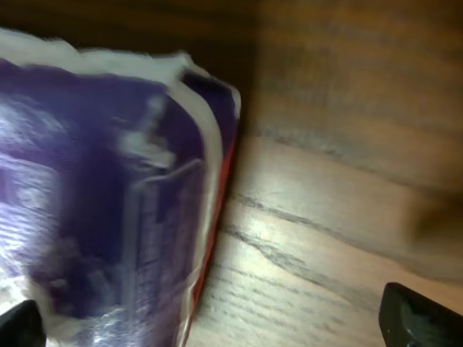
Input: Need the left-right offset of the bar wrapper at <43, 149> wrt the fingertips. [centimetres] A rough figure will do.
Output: 3 cm left.
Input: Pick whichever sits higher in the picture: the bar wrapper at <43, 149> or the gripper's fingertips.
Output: The bar wrapper at <43, 149>.
